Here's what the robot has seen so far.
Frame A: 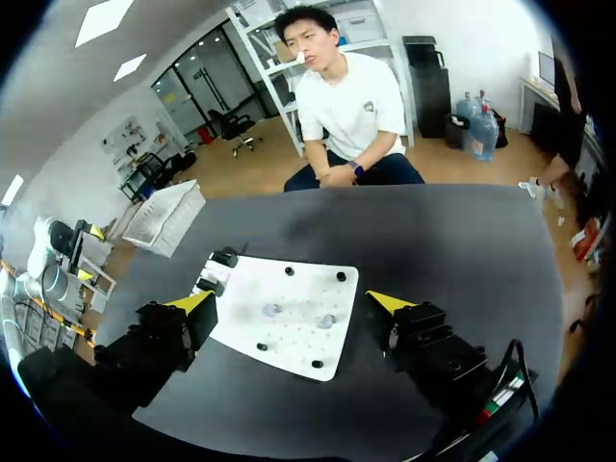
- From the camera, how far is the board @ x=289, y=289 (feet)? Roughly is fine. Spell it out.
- one foot
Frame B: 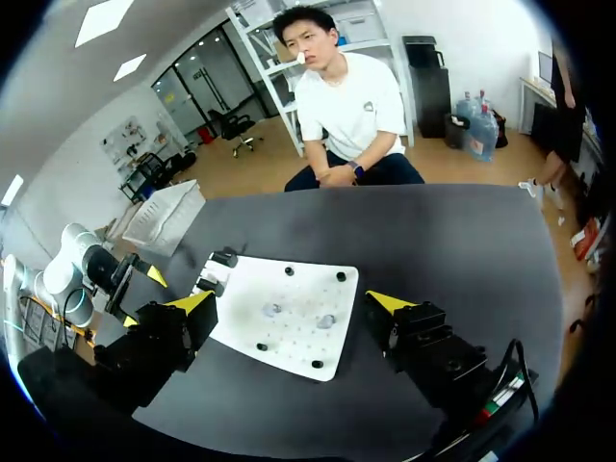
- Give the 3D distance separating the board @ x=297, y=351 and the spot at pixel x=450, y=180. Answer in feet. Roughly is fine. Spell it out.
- five feet
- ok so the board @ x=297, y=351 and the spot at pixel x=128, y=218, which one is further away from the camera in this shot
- the spot at pixel x=128, y=218
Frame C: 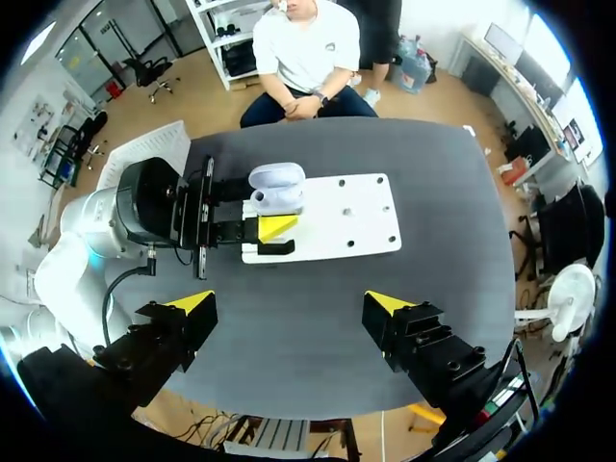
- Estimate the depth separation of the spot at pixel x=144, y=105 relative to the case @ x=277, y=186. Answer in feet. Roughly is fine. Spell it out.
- six feet
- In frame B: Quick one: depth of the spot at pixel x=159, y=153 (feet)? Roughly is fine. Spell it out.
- eleven feet
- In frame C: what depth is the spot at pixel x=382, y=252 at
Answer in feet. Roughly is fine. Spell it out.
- one foot
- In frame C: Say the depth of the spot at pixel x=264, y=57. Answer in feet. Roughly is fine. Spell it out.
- two feet
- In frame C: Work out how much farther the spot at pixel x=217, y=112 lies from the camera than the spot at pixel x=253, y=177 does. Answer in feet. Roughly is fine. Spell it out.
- five feet
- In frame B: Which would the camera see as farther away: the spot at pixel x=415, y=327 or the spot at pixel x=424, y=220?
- the spot at pixel x=424, y=220
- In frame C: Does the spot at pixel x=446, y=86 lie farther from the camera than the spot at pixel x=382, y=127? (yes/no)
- yes
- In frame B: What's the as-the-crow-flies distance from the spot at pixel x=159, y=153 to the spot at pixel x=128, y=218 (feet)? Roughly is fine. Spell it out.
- five feet
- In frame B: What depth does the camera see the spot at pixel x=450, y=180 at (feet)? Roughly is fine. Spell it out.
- four feet
